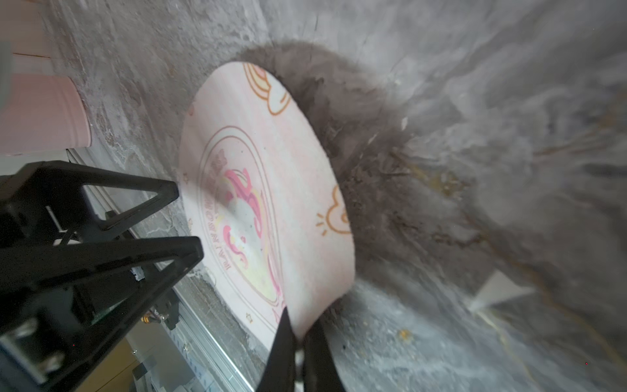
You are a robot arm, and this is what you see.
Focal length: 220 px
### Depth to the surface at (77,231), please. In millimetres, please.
158mm

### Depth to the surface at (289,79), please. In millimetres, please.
98mm

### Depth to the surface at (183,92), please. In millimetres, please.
148mm

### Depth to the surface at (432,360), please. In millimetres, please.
95mm

